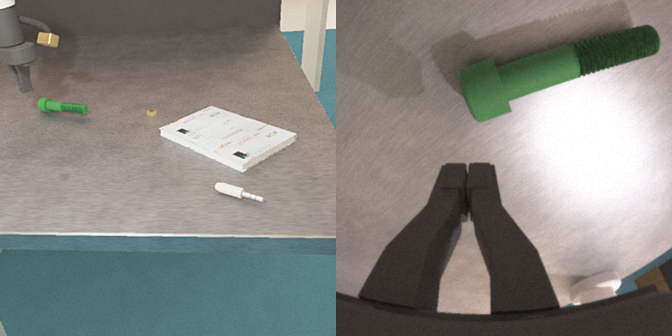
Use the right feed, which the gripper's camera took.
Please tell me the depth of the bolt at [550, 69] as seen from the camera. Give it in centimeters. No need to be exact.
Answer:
10 cm
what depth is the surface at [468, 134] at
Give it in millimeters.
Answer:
148 mm
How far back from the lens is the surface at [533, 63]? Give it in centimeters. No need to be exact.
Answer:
10 cm
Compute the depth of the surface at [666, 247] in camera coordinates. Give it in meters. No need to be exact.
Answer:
0.31 m
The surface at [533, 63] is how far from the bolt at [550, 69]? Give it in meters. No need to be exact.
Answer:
0.01 m
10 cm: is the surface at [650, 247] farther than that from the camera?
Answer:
Yep
